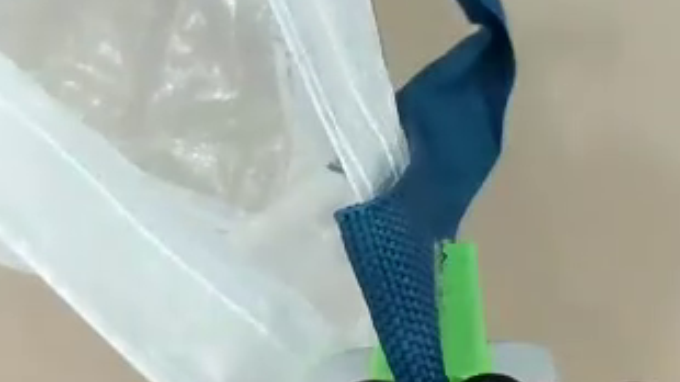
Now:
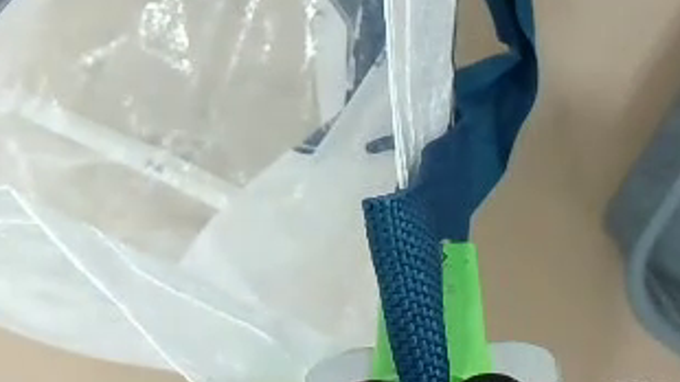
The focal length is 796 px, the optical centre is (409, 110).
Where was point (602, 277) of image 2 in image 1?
[527, 232]
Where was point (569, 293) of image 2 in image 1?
[497, 251]
